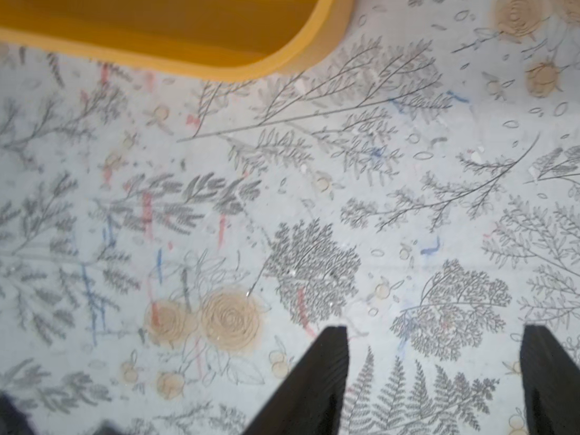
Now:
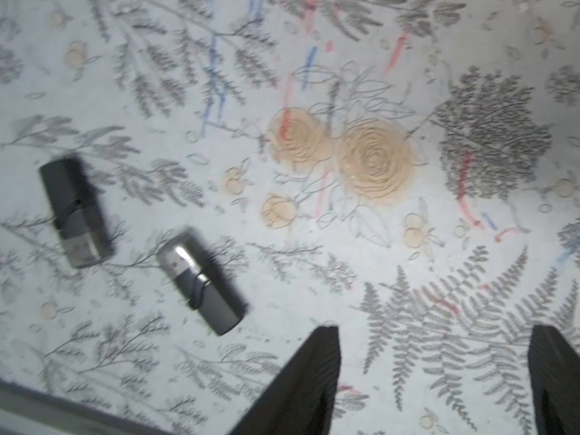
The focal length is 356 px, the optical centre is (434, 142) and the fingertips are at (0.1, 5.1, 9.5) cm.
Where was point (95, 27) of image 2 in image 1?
out of view
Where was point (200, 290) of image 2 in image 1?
out of view
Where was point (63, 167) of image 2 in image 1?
out of view
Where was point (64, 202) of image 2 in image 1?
out of view
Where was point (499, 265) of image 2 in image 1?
[354, 369]
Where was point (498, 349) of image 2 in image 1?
out of view
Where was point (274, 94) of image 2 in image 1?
[140, 294]
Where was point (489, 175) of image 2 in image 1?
[321, 301]
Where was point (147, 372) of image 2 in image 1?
out of view
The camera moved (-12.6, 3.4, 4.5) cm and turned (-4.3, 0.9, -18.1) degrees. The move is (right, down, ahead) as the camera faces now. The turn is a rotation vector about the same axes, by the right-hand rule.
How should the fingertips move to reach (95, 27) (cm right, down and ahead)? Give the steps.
Same point in image 1: out of view, so can't triangulate
Depth by eye ≈ 18.1 cm
Right of the camera ≈ -17.3 cm
Down from the camera ≈ -5.5 cm
From the fingertips = (right, down, depth) - fingertips = (-17.3, -5.5, 18.1) - (0.1, 5.1, 9.5) = (-17.4, -10.6, 8.6) cm
Between the fingers? no
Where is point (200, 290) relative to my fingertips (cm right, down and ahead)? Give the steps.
Same point in image 1: out of view, so can't triangulate
Depth by eye ≈ 18.7 cm
Right of the camera ≈ -12.3 cm
Down from the camera ≈ 7.3 cm
From the fingertips = (right, down, depth) - fingertips = (-12.3, 7.3, 18.7) - (0.1, 5.1, 9.5) = (-12.4, 2.2, 9.2) cm
Between the fingers? no
